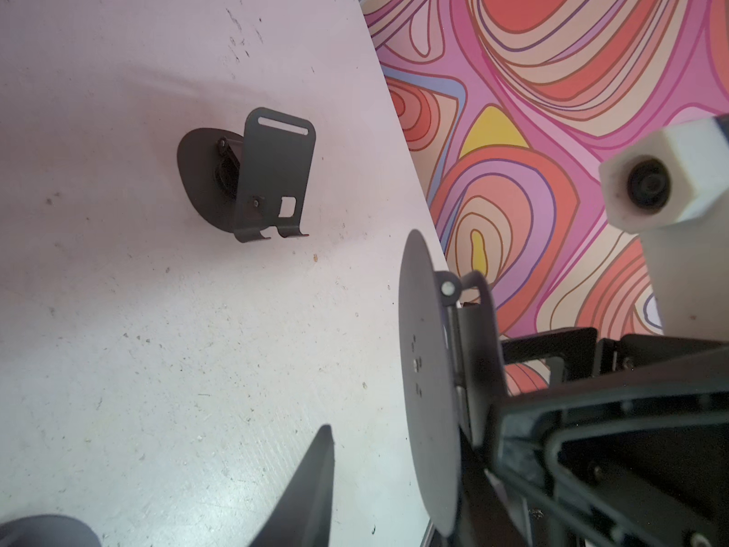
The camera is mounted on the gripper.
How far does the surface at <175, 125> sit from the surface at <122, 241>? Reply in plain English.
Answer: I get 9.3 centimetres.
Work out how far the surface at <141, 465> is from the camera's viewpoint. Reply in plain English.
Answer: Its depth is about 17.5 centimetres.
Which has more distance from the camera: the surface at <122, 241> or the surface at <175, 125>? Reply in plain English.
Answer: The surface at <175, 125> is further.
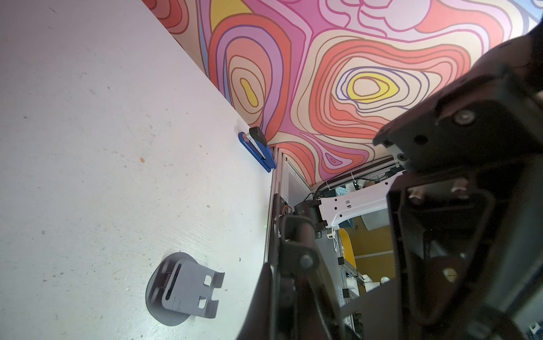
How far does the surface at <243, 59> sit from the surface at <295, 29>? Reply in plain English.
Answer: I get 15.8 centimetres.
Work out how far the surface at <295, 29> is from the camera's viewpoint. Reply in plain English.
Answer: Its depth is about 48.0 centimetres.
Which has more distance from the camera: the surface at <256, 35> or the surface at <59, 241>? Reply in plain English.
Answer: The surface at <256, 35> is further.
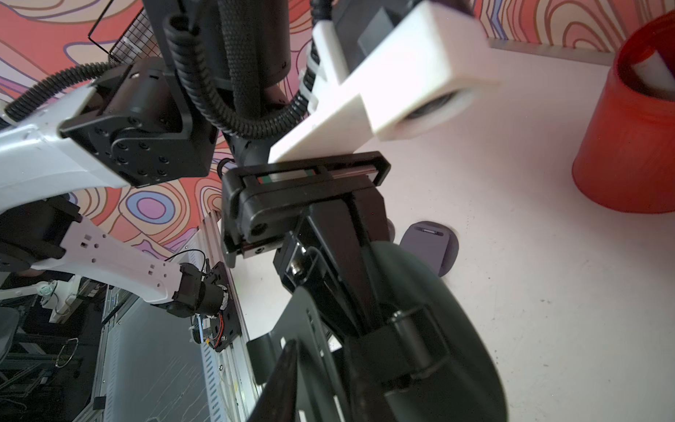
How far does the surface at <516, 393> sit from the surface at <601, 358>? Reply in plain English.
Answer: I get 8.5 centimetres.
Work out how far the surface at <61, 163> is from the camera's viewpoint. Reply in plain English.
Answer: Its depth is about 17.3 centimetres.
Which has more distance from the camera: the surface at <587, 384> or the surface at <328, 274>? Reply in plain English.
Answer: The surface at <587, 384> is further.
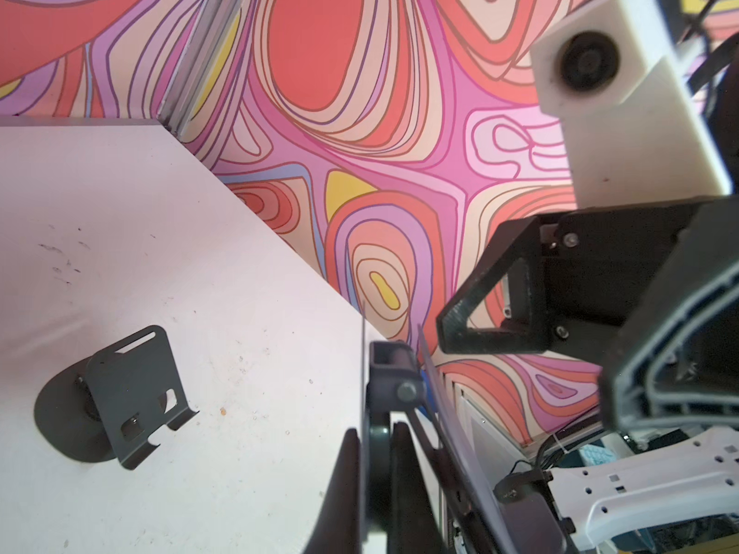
How far does the surface at <244, 315> sit from the surface at <523, 434>? Reply in plain English.
Answer: I get 67.9 centimetres.
Work out how far the surface at <523, 434> is from the camera's viewpoint. Reply in plain English.
Answer: Its depth is about 73.1 centimetres.
Which has more distance from the camera: the surface at <195, 520> or the surface at <244, 315>? Reply in plain English.
Answer: The surface at <244, 315> is further.
